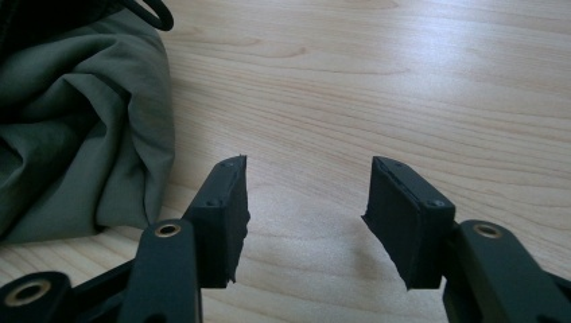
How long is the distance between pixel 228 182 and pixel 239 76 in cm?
12.3

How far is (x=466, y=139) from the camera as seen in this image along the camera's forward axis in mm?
147

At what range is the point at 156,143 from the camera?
13.1 cm

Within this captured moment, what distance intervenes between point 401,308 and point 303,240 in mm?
46

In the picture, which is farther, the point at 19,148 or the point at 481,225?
the point at 19,148

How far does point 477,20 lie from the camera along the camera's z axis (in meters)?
0.188

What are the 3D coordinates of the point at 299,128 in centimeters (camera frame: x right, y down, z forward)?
(0.8, -1.8, 16.1)

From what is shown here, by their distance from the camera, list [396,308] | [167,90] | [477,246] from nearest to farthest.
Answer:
[477,246] < [396,308] < [167,90]

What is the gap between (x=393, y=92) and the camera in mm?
167

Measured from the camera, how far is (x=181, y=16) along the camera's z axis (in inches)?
8.98

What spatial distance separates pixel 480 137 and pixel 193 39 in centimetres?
19.3

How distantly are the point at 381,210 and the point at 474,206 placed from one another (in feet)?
0.216

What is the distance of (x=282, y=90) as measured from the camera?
0.580 feet

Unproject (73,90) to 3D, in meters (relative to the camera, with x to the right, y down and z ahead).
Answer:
(-0.095, -0.031, 0.130)

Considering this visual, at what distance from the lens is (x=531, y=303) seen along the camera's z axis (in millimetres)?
49

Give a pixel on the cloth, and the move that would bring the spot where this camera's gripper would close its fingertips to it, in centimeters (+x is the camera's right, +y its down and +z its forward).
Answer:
[73,128], offset (-11.5, -2.3, 3.4)

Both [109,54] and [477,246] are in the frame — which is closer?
[477,246]

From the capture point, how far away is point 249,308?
11.8 cm
